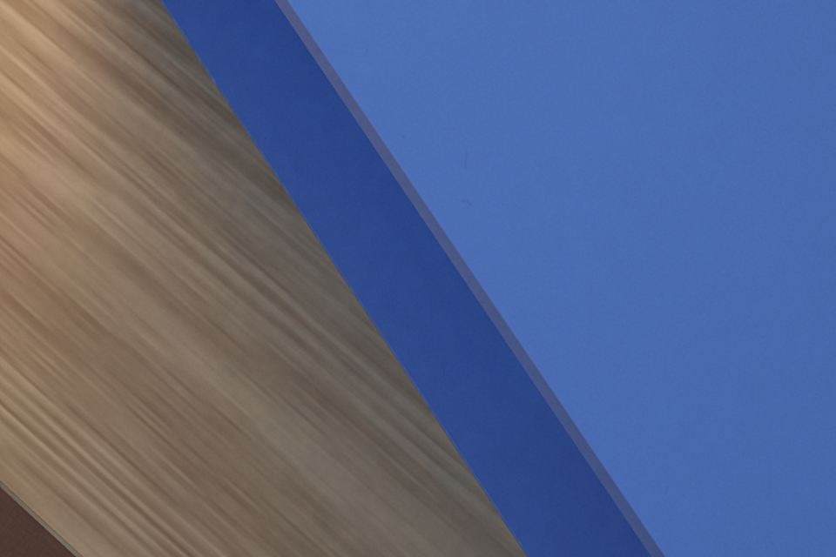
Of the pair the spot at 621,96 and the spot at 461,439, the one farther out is the spot at 461,439.
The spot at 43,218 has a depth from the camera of 56.9 cm.
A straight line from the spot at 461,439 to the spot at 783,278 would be 27.1 cm long.
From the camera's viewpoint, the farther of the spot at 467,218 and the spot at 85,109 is the spot at 85,109.
